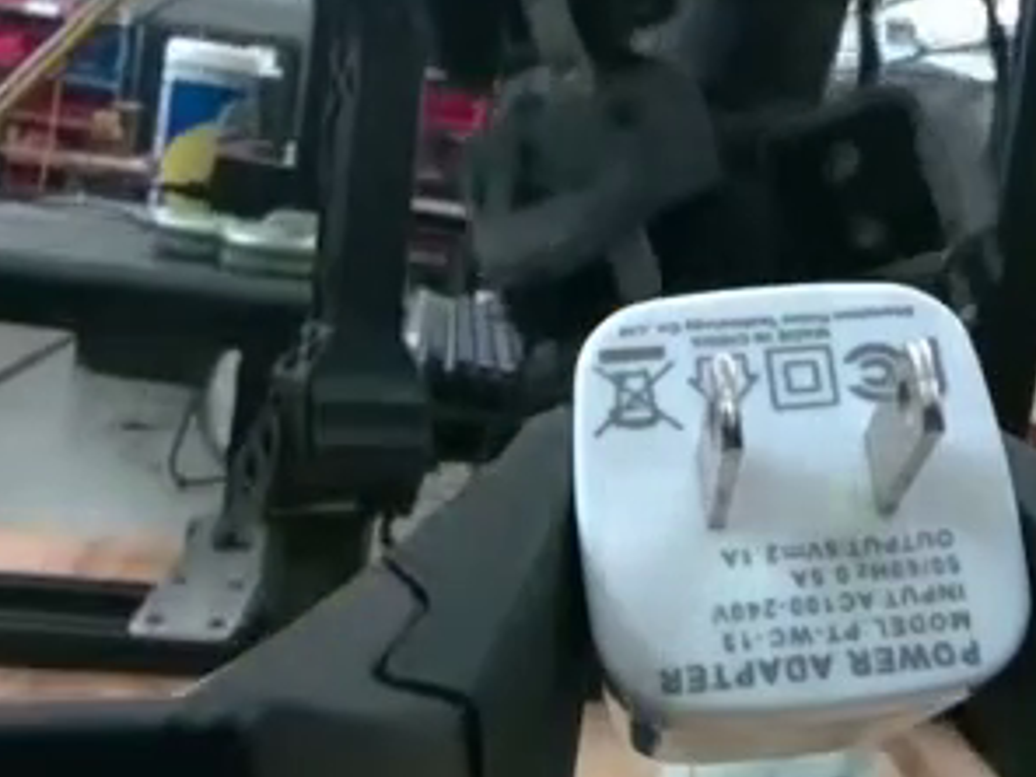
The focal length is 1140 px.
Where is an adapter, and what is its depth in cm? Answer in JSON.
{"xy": [796, 505], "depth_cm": 8.4}
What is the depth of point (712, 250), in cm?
27.1
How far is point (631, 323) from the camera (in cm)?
9.0
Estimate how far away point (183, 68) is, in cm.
126.4
